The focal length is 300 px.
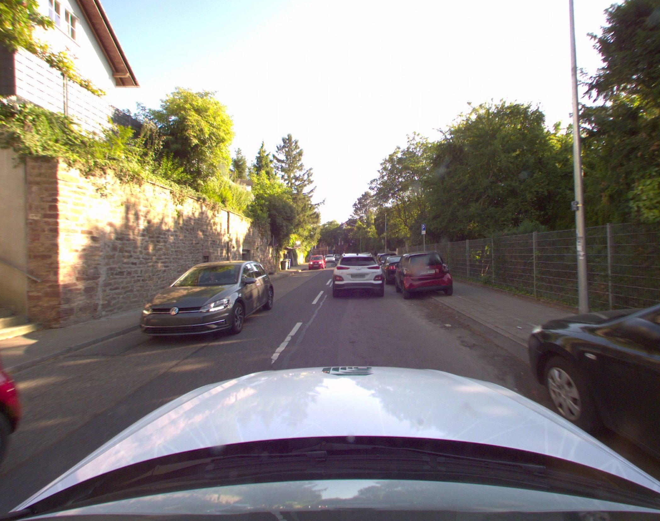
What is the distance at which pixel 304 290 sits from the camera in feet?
43.7

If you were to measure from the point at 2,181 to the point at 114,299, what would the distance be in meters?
3.39

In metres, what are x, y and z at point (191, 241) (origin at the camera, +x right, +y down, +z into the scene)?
(-5.37, -0.74, 12.09)

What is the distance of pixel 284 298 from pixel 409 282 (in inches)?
173

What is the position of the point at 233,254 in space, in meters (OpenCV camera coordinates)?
(-5.14, -0.31, 16.54)

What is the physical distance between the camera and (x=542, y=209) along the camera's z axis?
50.1 ft

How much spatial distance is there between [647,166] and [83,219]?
12.0 m

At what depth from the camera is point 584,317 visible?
261cm

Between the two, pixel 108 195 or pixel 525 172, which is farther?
pixel 525 172

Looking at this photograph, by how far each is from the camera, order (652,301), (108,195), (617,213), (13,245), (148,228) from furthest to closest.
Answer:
(148,228) > (108,195) > (13,245) > (617,213) > (652,301)

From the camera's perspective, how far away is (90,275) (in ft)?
25.1

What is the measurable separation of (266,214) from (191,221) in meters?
12.4

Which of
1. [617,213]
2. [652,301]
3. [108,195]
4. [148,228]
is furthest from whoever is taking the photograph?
[148,228]

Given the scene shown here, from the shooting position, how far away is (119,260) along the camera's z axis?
8451mm

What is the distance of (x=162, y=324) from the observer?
18.3 feet

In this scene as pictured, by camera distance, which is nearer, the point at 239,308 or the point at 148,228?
the point at 239,308

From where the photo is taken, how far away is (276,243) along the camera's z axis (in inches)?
943

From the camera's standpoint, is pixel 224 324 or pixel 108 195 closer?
pixel 224 324

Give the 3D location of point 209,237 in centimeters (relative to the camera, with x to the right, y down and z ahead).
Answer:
(-534, -101, 1373)

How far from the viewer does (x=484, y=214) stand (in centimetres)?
1379

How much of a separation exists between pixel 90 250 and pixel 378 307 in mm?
7328

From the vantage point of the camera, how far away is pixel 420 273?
1006 centimetres

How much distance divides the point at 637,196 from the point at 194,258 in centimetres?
1310
